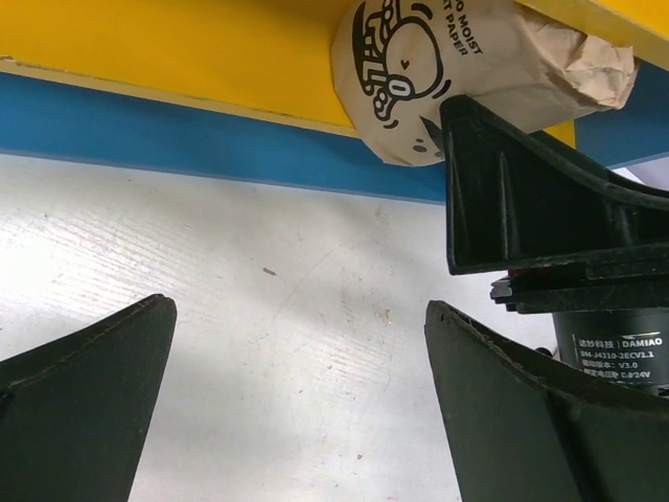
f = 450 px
Q: Do you think the point at (214, 135) or the point at (491, 348) is closer to the camera?
A: The point at (491, 348)
Q: Camera-to-point at (166, 155) range in mm?
A: 332 mm
Q: Estimate how far from the lens the point at (94, 164) is. Use mm.
A: 316 mm
